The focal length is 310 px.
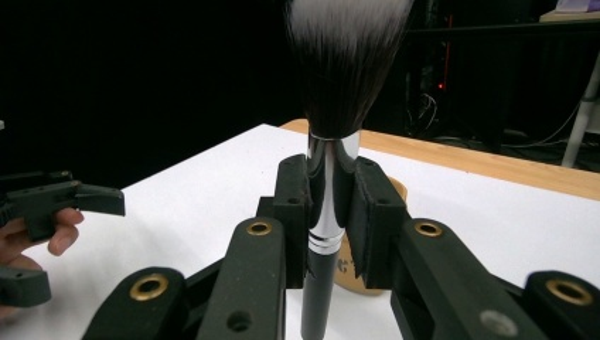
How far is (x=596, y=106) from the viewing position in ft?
3.96

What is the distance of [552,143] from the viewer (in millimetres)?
1573

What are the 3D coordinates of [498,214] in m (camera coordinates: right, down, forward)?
(0.196, 0.044, 0.300)

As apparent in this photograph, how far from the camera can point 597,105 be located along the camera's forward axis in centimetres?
120.6

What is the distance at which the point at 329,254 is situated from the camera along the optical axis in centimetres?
10.5

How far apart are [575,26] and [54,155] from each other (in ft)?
4.33

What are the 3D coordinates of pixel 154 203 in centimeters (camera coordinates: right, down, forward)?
(-20.0, 4.6, 42.4)

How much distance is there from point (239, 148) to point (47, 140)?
0.54 meters

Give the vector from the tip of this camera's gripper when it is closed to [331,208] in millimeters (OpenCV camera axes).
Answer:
(1, 5, -18)

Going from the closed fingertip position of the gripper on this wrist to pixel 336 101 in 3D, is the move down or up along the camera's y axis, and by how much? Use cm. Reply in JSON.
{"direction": "up", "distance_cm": 2.3}

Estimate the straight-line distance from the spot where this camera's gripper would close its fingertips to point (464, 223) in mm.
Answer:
243

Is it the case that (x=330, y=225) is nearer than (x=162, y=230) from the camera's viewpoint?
Yes

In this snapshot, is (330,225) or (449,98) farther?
(449,98)

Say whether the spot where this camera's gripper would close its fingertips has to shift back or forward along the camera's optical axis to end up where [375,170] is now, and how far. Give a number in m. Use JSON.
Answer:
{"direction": "back", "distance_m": 0.019}

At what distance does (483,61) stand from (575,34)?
0.80 m

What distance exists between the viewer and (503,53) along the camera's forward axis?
1.38 metres

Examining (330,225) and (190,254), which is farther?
(190,254)

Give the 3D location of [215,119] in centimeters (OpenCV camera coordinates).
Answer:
(-28.4, -16.9, 104.1)

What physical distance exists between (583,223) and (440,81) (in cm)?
177.6

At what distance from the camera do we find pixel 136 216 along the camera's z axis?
40.3 centimetres

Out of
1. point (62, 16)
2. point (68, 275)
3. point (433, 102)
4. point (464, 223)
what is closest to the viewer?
point (464, 223)

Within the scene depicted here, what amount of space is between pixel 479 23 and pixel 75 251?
5.810 feet

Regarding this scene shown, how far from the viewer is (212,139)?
104.3cm

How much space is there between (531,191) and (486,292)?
0.34 meters

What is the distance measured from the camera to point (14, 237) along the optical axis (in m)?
0.25

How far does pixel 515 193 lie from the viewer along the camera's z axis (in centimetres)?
32.2

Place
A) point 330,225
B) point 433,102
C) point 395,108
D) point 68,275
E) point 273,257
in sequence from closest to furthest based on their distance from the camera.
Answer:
point 273,257
point 330,225
point 68,275
point 395,108
point 433,102
